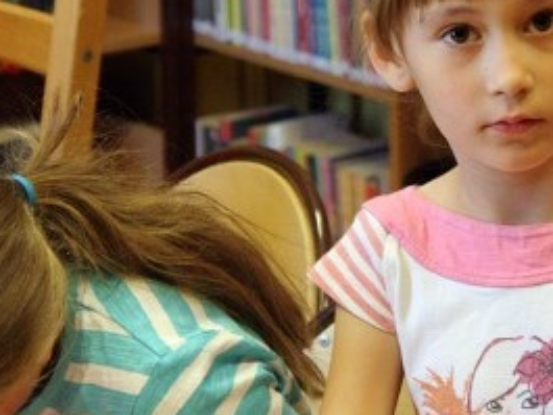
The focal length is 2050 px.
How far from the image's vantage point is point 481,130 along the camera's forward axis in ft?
4.54

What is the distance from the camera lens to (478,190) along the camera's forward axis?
1472 mm

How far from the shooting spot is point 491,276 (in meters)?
1.45

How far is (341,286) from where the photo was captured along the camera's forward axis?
151 cm

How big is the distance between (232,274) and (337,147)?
2.47 meters

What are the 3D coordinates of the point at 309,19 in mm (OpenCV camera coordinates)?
(66, -372, 4071)

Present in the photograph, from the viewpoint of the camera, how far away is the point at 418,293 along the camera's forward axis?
58.3 inches

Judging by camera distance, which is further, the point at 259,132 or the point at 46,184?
the point at 259,132

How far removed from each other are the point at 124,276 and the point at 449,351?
0.29 meters

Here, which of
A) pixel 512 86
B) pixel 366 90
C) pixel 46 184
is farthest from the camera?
pixel 366 90

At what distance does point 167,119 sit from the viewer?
4.36 m

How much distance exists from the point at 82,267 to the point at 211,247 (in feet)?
0.41

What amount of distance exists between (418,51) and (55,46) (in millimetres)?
875

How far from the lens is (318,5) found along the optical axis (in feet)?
13.3

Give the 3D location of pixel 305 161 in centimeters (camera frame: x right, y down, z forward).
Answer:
(6, -9, 416)

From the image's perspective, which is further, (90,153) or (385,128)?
(385,128)

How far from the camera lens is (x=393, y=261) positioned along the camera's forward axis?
150 centimetres

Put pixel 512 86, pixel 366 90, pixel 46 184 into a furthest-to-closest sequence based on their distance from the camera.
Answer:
1. pixel 366 90
2. pixel 46 184
3. pixel 512 86

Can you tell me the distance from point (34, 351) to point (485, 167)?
345mm

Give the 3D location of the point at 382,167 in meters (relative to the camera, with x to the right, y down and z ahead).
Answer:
(0.21, -0.08, 3.99)

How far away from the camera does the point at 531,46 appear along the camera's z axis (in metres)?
1.37

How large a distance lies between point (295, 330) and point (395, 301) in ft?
0.75
